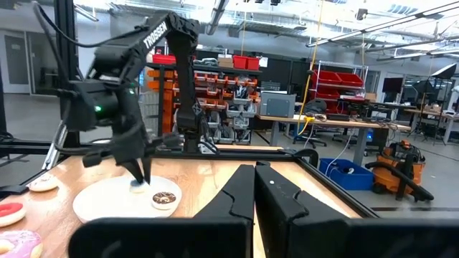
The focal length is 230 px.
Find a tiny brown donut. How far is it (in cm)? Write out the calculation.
Location: (163, 200)
Edges: (152, 200), (174, 200)
Size in the image = 174 - 152 = 22 px
Actual size ≈ 4.3 cm
Depth = focal length · actual size / size in the image = 230 · 4.3 / 22 = 45.0 cm
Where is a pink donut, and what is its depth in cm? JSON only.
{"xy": [21, 244], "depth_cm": 30.2}
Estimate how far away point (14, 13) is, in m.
4.20
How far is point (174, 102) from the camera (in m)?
2.67
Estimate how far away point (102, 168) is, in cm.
63.3
